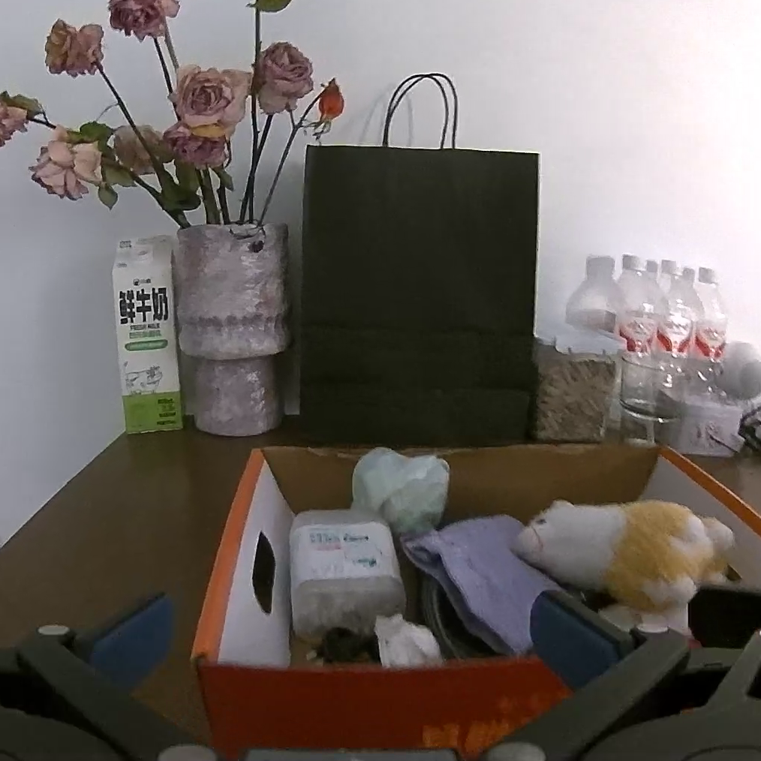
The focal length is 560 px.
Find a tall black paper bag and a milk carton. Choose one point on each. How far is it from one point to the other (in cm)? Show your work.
Tall black paper bag: at (418, 241), depth ≈ 55.8 cm
Milk carton: at (142, 275), depth ≈ 59.4 cm
Offset across the image ≈ 31.2 cm
Depth offset = 59.4 - 55.8 = 3.6 cm
Straight-line distance = √(offset across the image² + depth offset²) = √(31.2² + 3.6²) = 31.4 cm
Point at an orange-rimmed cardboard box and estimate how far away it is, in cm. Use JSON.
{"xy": [260, 698], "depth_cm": 20.1}
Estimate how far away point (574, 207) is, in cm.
63.1
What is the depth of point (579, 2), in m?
0.514
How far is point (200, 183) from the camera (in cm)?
52.4
